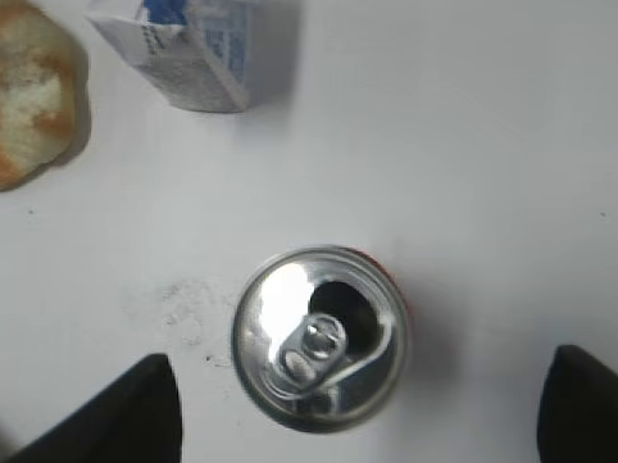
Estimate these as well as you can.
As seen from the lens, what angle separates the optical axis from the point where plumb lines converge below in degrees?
7°
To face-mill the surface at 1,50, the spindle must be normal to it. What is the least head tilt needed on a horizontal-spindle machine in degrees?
59°
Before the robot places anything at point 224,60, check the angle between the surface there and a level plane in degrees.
86°
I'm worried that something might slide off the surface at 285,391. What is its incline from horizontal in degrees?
16°
